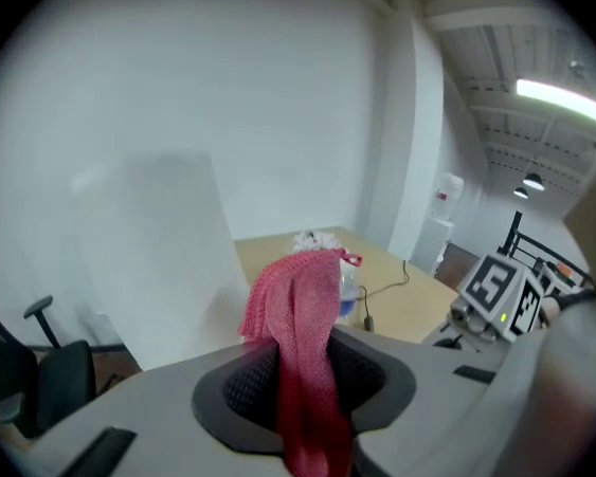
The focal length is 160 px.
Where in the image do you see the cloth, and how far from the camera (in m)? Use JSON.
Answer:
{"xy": [302, 342], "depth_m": 0.089}

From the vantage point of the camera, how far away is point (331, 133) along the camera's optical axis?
867 mm

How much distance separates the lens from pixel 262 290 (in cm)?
10.4

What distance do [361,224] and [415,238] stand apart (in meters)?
0.608

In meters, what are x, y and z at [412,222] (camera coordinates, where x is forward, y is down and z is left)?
(1.190, -0.146, -0.971)

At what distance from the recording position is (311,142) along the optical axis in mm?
839

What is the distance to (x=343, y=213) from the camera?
3.746 ft

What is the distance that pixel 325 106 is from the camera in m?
0.780

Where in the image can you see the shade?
(149, 257)

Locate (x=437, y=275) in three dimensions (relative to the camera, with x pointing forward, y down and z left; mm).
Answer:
(1888, 524, -2085)

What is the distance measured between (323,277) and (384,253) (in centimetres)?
83.5

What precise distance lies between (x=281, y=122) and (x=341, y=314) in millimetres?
887

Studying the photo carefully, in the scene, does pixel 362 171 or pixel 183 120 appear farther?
pixel 362 171

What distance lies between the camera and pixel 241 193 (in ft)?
2.579

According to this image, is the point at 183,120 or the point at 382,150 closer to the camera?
the point at 183,120

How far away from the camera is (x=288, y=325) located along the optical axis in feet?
0.308

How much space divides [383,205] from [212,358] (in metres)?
1.323

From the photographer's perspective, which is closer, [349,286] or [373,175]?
[349,286]

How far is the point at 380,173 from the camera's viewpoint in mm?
1110
